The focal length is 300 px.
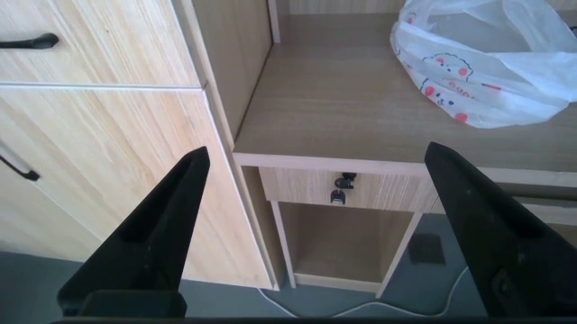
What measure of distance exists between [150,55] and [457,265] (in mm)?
1047

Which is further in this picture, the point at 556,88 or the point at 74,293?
the point at 556,88

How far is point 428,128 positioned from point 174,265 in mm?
431

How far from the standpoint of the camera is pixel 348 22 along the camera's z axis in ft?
2.097

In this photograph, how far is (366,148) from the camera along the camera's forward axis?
419 mm

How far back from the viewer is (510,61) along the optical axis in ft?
1.199

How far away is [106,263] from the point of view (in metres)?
0.075

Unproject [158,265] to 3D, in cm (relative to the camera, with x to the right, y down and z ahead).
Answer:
(-3.7, 2.8, 8.4)

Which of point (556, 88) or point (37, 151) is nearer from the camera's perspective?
point (556, 88)

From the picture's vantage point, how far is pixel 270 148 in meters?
0.433

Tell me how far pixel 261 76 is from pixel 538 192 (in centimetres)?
48.0

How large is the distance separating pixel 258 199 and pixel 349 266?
1.436 feet

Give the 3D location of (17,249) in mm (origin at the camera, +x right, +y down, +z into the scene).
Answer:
(-836, 258, 912)

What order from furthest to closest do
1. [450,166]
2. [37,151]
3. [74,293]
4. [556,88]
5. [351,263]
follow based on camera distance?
[351,263]
[37,151]
[556,88]
[450,166]
[74,293]

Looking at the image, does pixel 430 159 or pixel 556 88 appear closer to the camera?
pixel 430 159

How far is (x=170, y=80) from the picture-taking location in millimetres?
347

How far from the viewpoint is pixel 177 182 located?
0.353ft

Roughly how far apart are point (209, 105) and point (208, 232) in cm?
35.5

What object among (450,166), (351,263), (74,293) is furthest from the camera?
(351,263)

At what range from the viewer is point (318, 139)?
0.436 metres

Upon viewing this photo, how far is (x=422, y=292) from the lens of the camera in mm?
916

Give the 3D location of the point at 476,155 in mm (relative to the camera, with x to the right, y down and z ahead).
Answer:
(261, -16, 402)

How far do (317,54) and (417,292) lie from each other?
0.785 meters
